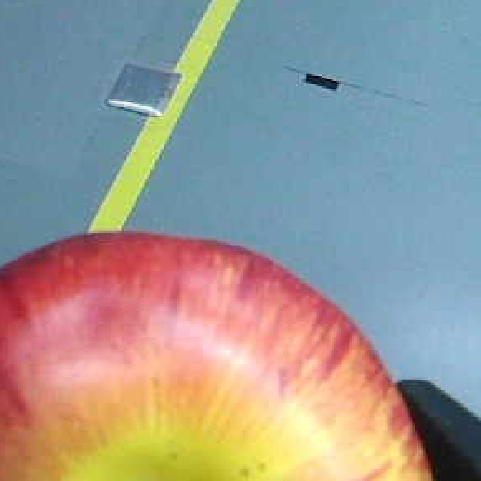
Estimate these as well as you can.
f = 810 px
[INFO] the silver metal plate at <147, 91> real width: 11 centimetres
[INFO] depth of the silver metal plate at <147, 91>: 156 centimetres
